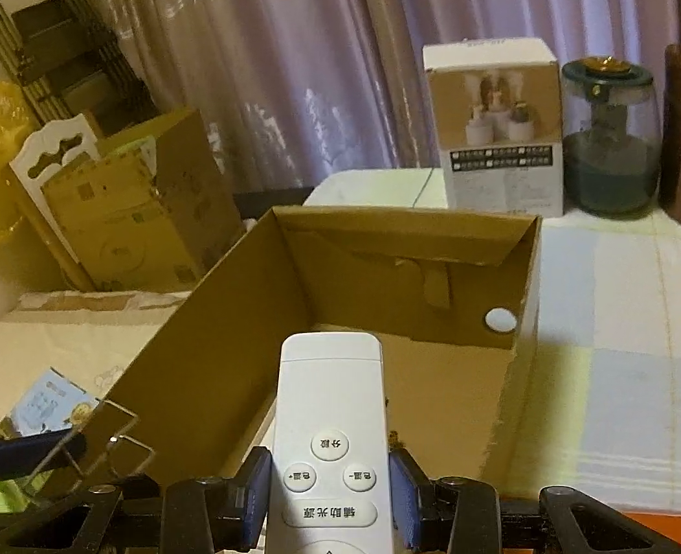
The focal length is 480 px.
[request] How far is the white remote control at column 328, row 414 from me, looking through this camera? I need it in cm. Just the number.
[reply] 14.6
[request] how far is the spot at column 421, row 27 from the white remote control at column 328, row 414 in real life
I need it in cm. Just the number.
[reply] 135.7
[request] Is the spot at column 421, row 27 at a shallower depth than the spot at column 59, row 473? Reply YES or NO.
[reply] NO
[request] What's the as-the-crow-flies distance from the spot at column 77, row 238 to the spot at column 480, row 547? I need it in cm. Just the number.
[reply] 132.7
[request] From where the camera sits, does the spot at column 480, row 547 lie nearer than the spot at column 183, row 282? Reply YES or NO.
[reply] YES
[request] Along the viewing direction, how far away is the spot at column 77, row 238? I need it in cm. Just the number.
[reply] 116.6
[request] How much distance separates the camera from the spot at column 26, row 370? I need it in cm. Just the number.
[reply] 103.7
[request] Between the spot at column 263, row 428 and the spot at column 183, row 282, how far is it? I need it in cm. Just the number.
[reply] 87.0
